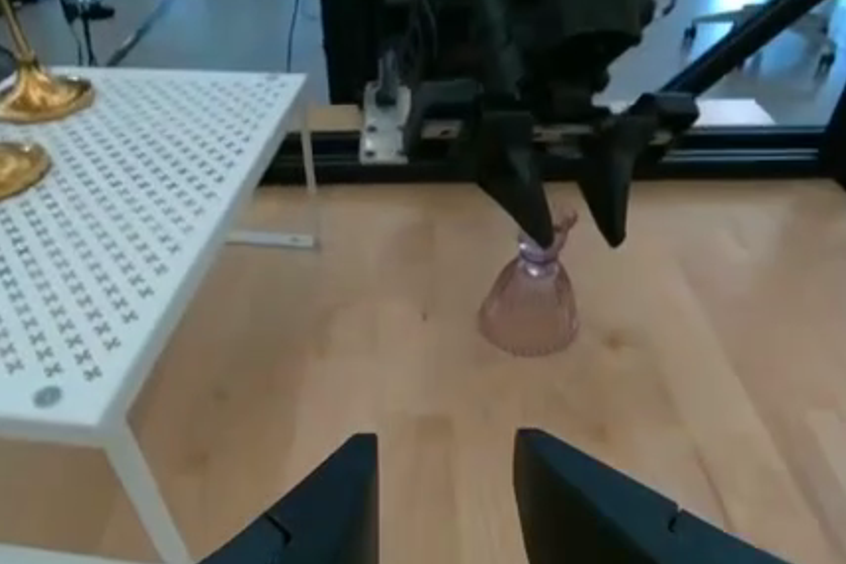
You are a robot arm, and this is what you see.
how far do the fingers have to go forward to get to the white patterned platform at column 16, row 361 -> 12.5 cm from the fingertips.
Which side would I find the white patterned platform at column 16, row 361 on relative to my fingers, left or right? -> Going by the photo, left.
